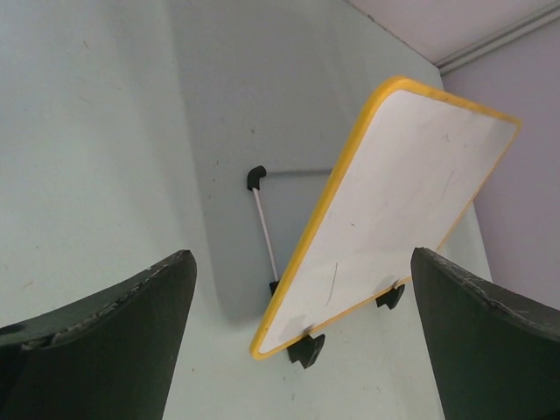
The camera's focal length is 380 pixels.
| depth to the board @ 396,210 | 28.1 cm |
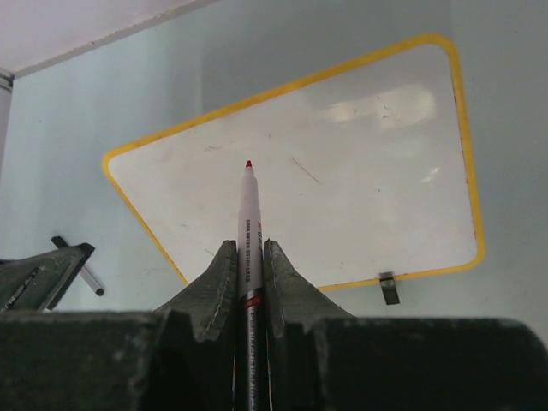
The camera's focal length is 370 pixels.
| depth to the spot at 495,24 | 39.2 cm |
